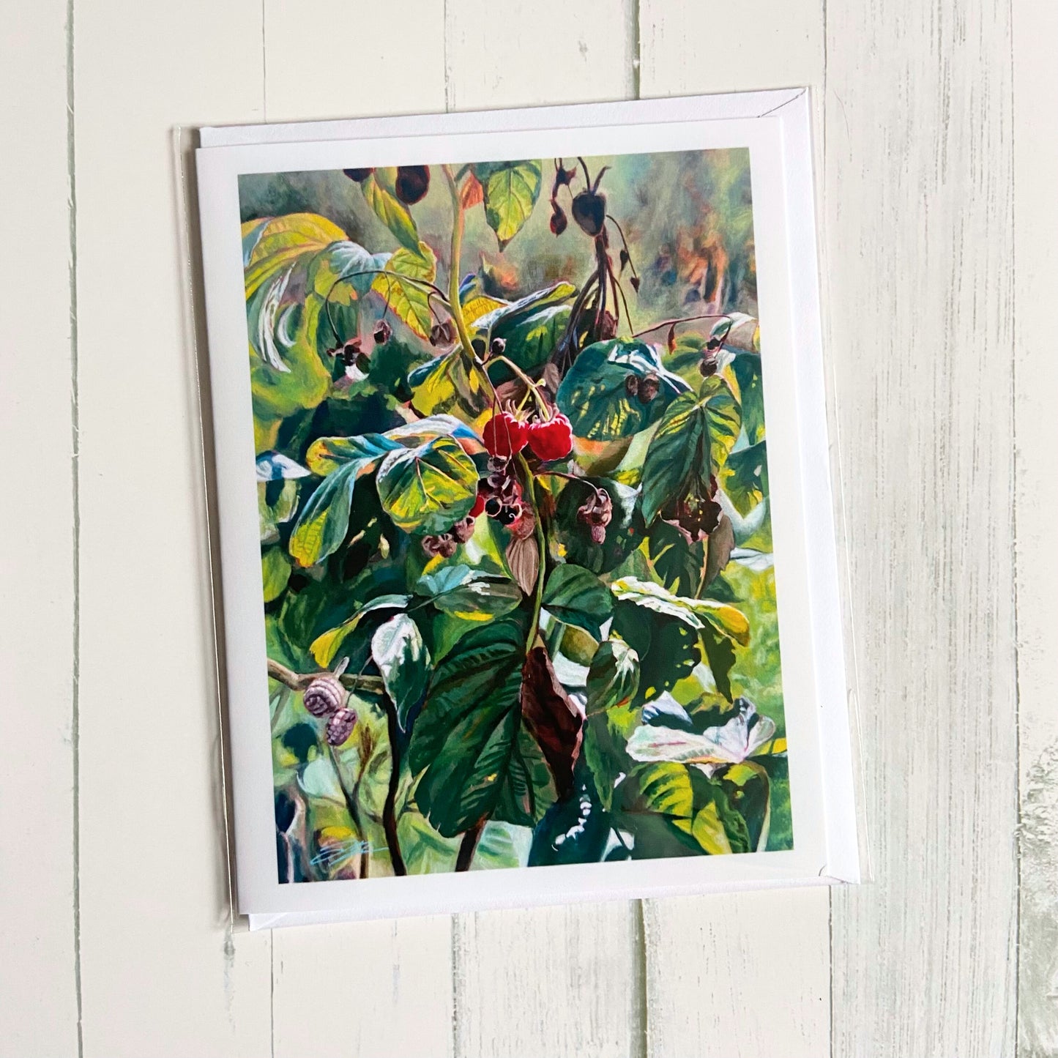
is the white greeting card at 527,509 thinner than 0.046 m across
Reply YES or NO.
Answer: NO
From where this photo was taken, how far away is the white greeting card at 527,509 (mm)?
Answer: 193 mm
